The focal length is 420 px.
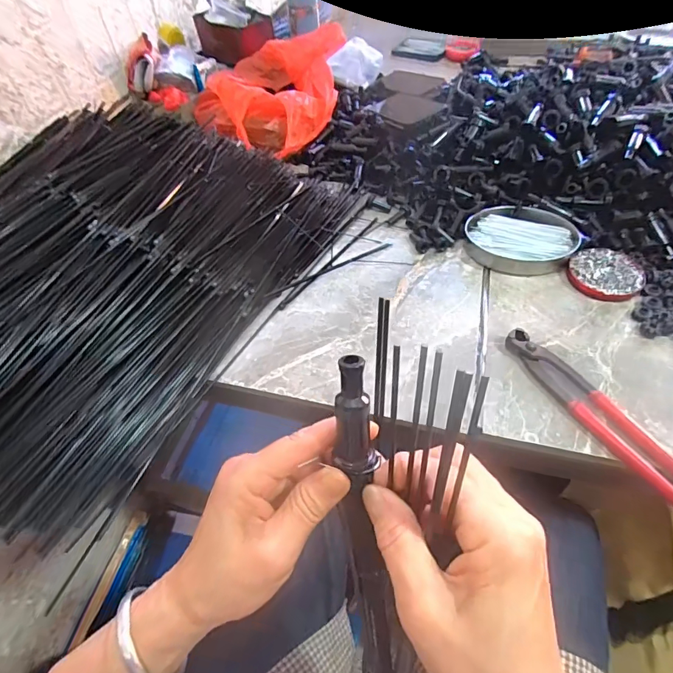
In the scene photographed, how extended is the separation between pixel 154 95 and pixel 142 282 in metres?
0.51

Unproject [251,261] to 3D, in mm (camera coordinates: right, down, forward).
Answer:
(-103, -91, 512)

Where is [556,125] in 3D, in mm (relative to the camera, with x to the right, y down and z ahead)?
(305, -292, 588)

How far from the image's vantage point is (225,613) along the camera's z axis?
0.720 ft

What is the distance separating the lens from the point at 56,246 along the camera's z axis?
480 millimetres

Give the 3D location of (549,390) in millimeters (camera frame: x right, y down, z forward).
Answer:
(208, 53, 414)

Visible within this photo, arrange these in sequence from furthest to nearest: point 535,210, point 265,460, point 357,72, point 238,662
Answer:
point 357,72 → point 535,210 → point 238,662 → point 265,460

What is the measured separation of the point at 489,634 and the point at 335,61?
99.7cm

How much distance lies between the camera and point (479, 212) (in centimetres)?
57.3

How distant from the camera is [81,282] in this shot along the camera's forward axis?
45.9cm

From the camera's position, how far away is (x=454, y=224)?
22.31 inches

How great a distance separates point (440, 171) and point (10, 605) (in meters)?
1.01

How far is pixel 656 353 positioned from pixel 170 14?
1031 mm

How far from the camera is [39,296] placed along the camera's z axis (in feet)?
1.47

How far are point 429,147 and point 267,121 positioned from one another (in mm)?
264

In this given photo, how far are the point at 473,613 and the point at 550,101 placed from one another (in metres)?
0.68

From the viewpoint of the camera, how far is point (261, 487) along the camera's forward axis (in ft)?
0.74

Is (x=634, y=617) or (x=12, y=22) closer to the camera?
(x=634, y=617)

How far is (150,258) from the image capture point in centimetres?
48.1

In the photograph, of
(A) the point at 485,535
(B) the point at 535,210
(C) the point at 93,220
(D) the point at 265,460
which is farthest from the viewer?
(B) the point at 535,210

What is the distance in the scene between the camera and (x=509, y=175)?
1.942 ft

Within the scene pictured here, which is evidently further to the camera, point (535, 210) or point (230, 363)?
point (535, 210)

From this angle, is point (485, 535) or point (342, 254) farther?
point (342, 254)
